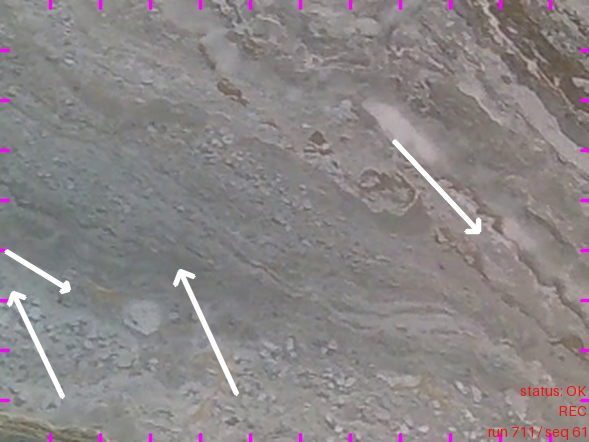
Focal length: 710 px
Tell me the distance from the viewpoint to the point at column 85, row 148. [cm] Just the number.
21.8
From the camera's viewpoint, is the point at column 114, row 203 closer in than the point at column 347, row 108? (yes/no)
yes
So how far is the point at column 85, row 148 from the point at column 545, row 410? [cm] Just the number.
17.3
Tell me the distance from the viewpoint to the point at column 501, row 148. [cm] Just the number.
26.8
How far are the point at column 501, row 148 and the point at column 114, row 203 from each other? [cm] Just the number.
14.6
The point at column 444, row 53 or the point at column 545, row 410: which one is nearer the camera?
point at column 545, row 410
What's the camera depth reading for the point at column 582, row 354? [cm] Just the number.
24.6
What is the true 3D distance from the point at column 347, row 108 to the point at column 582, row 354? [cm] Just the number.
12.2
